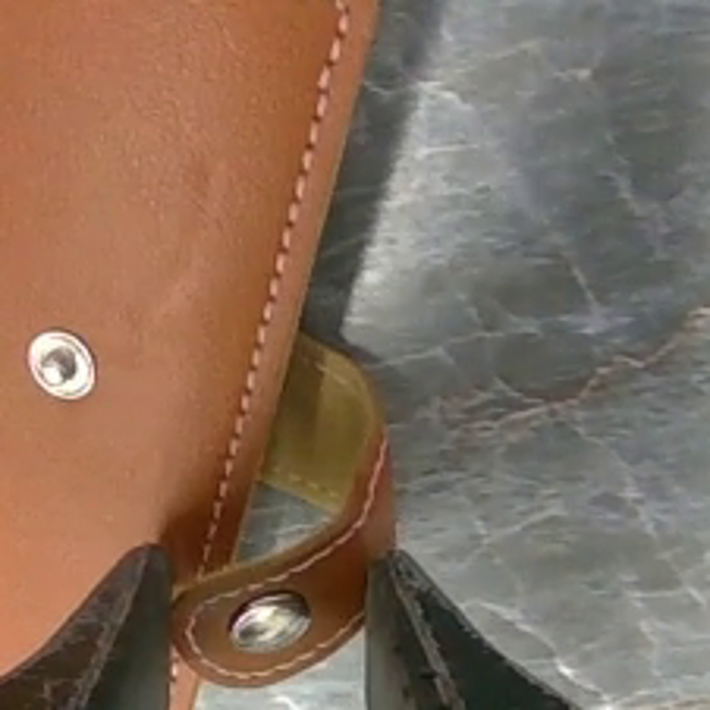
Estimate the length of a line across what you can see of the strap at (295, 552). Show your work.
True size ≈ 4.0 cm
Endpoints: (233, 685), (373, 390)
Size in the image = √((373 − 233)² + (685 − 390)²) = 327 px
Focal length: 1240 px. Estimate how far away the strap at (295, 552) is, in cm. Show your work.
Depth = focal length × true size / size in the image = 1240 × 4.0 / 327 = 15.2 cm
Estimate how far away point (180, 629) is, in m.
0.145
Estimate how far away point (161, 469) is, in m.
0.151
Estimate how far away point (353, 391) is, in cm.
15.3
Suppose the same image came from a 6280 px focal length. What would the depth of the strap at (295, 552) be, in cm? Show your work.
Depth = focal length × true size / size in the image = 6280 × 4.0 / 327 = 76.8 cm
